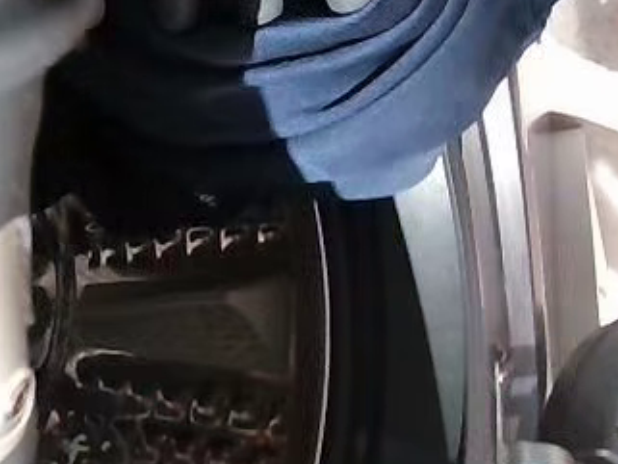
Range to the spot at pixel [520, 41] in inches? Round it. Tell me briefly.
Somewhere near 7 inches.

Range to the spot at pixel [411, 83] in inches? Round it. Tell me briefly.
Somewhere near 7 inches.

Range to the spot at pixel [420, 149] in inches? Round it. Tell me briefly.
Somewhere near 7 inches.

